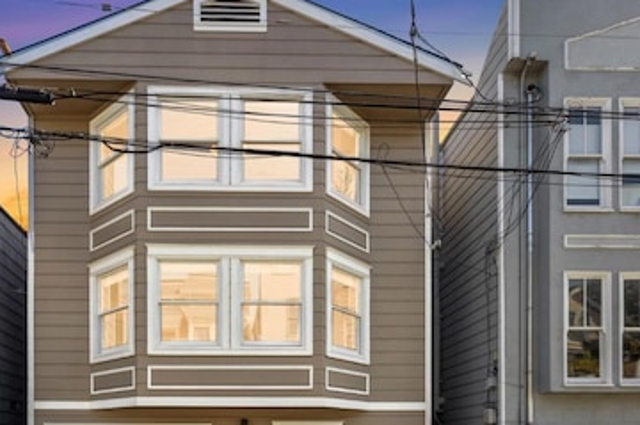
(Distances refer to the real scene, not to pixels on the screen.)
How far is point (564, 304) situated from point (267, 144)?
17.3 feet

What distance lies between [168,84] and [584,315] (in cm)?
747

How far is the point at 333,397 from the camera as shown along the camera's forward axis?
524 inches

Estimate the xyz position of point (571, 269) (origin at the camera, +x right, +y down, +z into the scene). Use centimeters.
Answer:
(391, 90, 1403)

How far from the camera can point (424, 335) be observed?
14614 mm

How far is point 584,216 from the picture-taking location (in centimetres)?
1417

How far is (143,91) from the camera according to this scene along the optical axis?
13543 millimetres

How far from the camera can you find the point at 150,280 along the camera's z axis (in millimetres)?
13077

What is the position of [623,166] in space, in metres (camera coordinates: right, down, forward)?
(4.77, -0.71, 14.39)

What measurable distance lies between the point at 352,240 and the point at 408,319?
1.65m

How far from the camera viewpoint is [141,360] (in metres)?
12.8

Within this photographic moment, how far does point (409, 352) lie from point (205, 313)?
3.59 metres

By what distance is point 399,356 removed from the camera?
14.5m

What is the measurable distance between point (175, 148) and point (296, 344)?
11.8ft

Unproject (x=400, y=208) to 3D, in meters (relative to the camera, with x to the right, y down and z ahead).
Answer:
(1.35, -0.05, 14.85)

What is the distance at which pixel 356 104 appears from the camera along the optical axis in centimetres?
1440

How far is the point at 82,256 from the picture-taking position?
1400 cm

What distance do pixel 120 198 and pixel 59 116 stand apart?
6.23ft
